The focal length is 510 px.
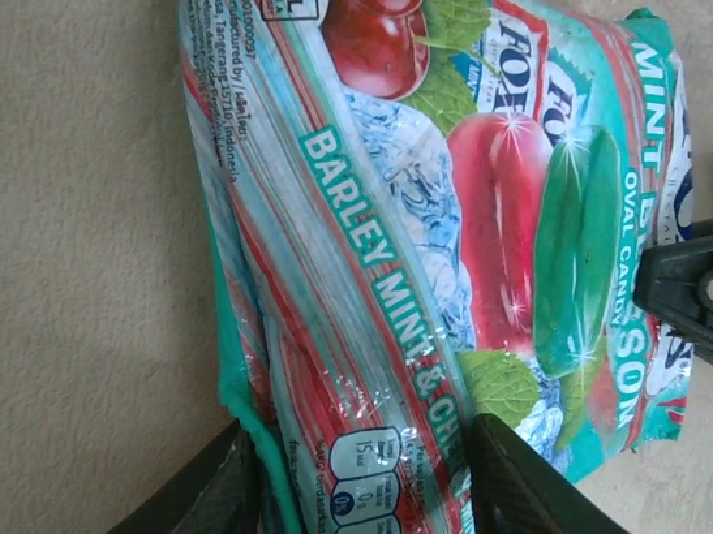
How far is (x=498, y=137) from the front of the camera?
0.301ft

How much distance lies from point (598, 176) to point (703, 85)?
17.8 cm

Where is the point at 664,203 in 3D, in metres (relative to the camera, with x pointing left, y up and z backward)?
(-0.078, 0.016, -0.127)

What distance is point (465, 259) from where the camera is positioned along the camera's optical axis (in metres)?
0.09

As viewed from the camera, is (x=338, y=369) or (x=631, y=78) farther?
(x=631, y=78)

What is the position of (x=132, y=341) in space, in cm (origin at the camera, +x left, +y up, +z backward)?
(3.9, -1.3, -8.8)

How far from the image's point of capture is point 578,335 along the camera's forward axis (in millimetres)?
109

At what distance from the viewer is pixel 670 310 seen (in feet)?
0.40

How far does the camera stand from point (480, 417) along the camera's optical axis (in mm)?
91

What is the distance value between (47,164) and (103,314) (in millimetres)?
26

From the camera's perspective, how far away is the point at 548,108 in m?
0.10

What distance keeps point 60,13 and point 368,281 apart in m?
0.07

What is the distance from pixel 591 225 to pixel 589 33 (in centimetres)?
4.2

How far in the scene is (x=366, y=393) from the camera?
85 mm

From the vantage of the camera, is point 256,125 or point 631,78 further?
point 631,78

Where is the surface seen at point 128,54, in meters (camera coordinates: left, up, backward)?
(0.040, 0.038, -0.089)

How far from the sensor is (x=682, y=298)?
0.12 metres

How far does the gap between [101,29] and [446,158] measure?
64mm

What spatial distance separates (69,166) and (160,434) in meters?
0.05

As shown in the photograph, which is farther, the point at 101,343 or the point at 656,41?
the point at 656,41

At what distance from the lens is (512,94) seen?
0.304ft
